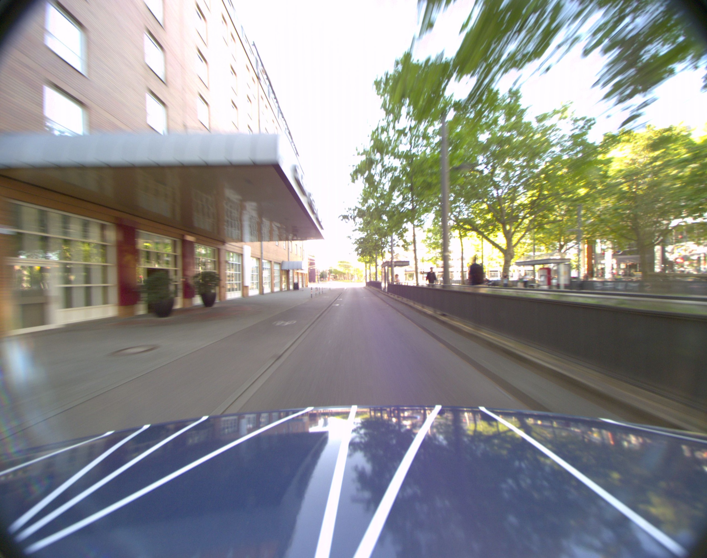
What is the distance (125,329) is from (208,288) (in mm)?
5372

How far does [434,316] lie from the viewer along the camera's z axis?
27.7 feet

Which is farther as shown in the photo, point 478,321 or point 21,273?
point 21,273

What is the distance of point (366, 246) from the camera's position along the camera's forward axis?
2438cm

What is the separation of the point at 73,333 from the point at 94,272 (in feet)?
7.70

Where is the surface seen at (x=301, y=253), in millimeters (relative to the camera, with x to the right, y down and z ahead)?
(-10247, -5482, 47617)

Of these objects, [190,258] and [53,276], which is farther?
[190,258]

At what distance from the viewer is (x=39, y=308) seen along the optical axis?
7.63 m

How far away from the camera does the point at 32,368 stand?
4.85m

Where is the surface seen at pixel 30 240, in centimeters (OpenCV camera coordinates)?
(-949, -121, 728)

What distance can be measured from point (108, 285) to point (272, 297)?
12.7m

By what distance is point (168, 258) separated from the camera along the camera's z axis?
554 inches

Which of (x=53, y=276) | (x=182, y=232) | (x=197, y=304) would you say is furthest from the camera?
(x=197, y=304)

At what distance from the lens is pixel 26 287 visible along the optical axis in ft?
24.5

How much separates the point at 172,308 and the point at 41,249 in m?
3.97

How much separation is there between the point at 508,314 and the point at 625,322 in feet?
5.64

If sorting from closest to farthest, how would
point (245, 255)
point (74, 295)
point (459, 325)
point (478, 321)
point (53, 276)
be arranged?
point (478, 321) < point (459, 325) < point (53, 276) < point (74, 295) < point (245, 255)

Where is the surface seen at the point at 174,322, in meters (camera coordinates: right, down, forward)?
(-7.19, 1.63, 9.92)

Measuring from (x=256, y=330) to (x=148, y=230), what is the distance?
7811 mm

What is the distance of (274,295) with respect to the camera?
981 inches

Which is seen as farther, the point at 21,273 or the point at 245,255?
the point at 245,255

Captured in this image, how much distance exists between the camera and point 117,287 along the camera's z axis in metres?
9.72

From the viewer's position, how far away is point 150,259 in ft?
38.3
